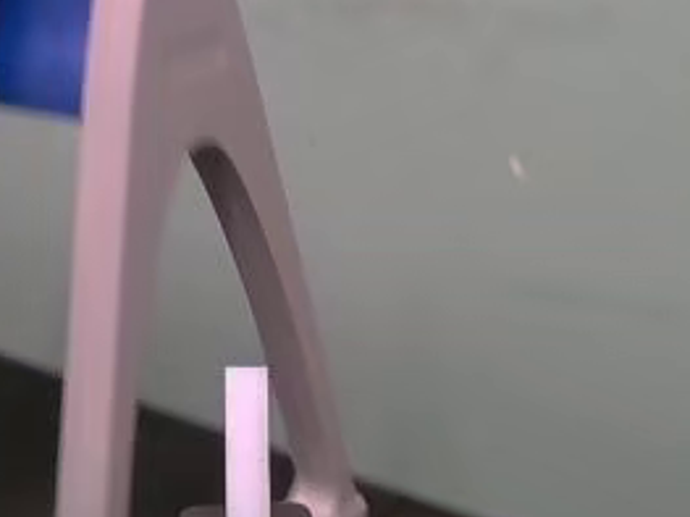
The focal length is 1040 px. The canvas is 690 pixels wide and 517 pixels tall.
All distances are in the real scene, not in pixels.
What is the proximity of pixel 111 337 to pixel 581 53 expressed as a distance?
425 mm

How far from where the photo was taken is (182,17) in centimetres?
30.1

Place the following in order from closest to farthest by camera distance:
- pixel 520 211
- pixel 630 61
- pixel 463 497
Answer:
1. pixel 630 61
2. pixel 520 211
3. pixel 463 497

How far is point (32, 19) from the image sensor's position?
1.056ft

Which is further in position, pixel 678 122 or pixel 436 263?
pixel 436 263

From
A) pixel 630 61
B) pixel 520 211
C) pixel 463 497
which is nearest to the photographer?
pixel 630 61

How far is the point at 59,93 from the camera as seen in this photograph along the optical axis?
31.9cm

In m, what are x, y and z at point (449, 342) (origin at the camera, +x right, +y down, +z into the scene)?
(0.073, 0.059, 0.769)

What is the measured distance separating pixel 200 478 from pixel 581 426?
0.339 metres

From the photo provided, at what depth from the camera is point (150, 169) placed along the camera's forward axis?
303 mm

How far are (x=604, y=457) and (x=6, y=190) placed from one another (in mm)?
555

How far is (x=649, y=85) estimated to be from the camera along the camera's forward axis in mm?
631

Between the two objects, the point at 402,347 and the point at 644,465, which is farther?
the point at 402,347

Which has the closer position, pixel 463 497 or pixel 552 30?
pixel 552 30

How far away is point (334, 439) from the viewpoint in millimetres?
429

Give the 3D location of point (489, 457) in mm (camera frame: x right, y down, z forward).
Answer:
(102, 143, 791)

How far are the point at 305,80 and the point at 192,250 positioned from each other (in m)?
0.183

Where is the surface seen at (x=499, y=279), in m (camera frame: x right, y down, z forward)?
(0.102, 0.013, 0.729)

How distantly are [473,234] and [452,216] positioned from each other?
19mm

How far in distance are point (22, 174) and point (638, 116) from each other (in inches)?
21.18

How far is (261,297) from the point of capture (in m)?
0.382

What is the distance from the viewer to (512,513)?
2.619 feet

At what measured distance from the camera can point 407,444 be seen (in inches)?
32.49
